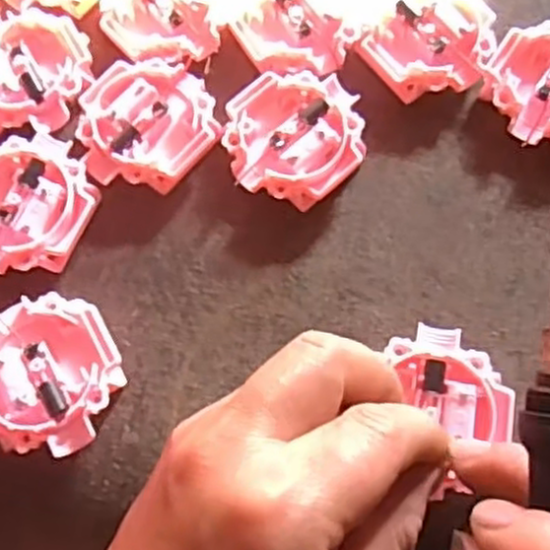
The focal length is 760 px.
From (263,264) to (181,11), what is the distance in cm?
11.2

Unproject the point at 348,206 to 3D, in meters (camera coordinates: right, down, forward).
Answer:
(0.028, -0.027, 0.294)

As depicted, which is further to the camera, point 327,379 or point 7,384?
point 7,384

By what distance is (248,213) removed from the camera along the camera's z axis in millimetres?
293

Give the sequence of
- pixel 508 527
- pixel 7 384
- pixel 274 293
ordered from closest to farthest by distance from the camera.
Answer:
1. pixel 508 527
2. pixel 7 384
3. pixel 274 293

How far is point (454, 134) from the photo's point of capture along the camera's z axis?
30.2 cm

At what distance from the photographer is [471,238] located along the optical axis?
0.946 feet

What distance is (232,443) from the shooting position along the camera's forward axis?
0.671 feet

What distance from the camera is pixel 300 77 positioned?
0.971 feet

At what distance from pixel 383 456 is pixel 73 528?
4.84 inches

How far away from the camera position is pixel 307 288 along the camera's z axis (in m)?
0.285

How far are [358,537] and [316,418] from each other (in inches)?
1.35

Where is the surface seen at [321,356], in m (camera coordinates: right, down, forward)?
(0.013, 0.023, 0.220)

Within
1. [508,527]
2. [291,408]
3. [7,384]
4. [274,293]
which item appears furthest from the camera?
[274,293]

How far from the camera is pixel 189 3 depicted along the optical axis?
0.305 metres

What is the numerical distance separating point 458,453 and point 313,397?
50 mm

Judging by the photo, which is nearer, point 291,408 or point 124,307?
point 291,408

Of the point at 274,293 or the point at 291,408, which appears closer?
the point at 291,408

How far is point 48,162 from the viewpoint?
0.945 ft

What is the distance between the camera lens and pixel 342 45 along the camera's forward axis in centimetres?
30.1

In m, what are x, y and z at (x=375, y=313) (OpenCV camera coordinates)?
(0.037, 0.014, 0.282)

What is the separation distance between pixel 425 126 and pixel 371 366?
0.117 meters

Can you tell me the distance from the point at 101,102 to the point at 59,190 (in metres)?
0.040
